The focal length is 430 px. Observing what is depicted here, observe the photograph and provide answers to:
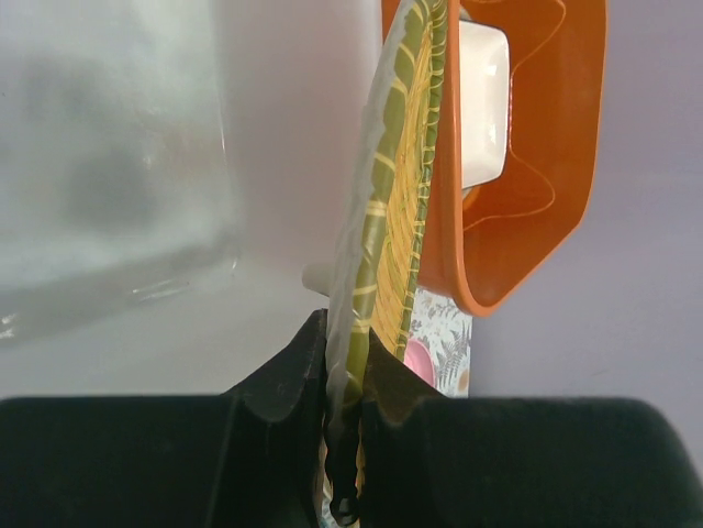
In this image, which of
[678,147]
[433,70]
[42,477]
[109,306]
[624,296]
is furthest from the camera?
[624,296]

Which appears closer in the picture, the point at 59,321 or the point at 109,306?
the point at 59,321

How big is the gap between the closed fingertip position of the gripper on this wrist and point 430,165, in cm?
9.6

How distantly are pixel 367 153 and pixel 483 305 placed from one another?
25.5cm

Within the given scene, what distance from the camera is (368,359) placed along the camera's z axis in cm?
9.9

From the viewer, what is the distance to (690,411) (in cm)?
59.9

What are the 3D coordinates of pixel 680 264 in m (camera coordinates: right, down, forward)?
(0.450, -0.005, 0.567)

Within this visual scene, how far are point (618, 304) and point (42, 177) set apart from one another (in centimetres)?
70.0

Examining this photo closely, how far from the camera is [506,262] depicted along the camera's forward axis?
1.400 ft

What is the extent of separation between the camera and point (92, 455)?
0.102 feet

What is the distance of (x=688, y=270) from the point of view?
563 mm

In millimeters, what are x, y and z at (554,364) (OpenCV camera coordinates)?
(351, 160, 711)

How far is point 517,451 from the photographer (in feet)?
0.102

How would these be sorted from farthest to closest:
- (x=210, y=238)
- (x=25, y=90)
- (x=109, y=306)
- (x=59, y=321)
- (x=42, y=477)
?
(x=210, y=238)
(x=109, y=306)
(x=59, y=321)
(x=25, y=90)
(x=42, y=477)

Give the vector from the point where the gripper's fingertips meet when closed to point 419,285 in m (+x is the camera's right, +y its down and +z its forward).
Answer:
(0.060, -0.005, 0.184)

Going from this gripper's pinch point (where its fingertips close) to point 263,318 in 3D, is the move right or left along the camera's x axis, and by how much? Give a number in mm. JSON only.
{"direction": "left", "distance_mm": 55}

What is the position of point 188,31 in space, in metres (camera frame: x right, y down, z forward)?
(-0.105, -0.161, 0.290)

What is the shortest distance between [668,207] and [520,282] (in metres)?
0.337

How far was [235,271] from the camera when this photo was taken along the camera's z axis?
347mm

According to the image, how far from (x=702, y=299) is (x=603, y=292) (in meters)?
0.114

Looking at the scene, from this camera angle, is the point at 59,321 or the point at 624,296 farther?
the point at 624,296

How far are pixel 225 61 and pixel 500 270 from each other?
295mm

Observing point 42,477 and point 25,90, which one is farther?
point 25,90

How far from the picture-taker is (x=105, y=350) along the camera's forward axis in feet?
0.847

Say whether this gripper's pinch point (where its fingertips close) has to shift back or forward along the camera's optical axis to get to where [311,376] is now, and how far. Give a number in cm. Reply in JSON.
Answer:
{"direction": "back", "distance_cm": 6.1}

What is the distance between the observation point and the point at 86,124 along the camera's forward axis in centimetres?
25.2

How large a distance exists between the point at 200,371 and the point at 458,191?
0.189m
